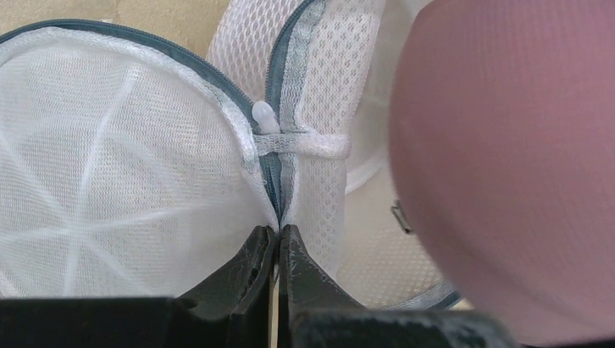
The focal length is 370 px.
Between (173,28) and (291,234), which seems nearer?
(291,234)

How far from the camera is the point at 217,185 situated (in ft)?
0.459

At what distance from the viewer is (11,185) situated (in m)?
0.147

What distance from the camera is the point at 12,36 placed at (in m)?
0.139

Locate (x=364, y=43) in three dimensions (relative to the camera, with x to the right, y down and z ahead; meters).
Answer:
(0.021, -0.047, 0.133)

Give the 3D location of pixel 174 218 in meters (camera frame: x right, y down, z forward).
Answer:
(-0.053, 0.017, 0.143)

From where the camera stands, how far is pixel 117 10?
0.598 feet

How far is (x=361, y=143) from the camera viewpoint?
234 millimetres

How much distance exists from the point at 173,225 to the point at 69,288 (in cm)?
5.8

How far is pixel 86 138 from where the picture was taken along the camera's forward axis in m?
0.139

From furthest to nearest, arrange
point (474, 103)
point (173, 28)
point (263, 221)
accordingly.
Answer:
point (173, 28) > point (263, 221) > point (474, 103)

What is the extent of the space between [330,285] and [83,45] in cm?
12.8

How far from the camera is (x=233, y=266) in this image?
0.097 m

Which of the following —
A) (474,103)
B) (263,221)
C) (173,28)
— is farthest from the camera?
(173,28)

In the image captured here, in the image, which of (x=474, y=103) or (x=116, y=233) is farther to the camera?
(x=116, y=233)

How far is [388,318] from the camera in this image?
33 millimetres

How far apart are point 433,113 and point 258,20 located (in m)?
0.074

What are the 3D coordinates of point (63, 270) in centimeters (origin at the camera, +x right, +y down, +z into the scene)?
(-10.4, 4.1, 15.2)

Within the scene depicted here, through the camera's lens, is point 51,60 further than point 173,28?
No

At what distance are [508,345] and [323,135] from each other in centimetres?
10.9

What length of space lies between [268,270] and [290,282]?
0.47 inches

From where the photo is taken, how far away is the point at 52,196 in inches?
5.72
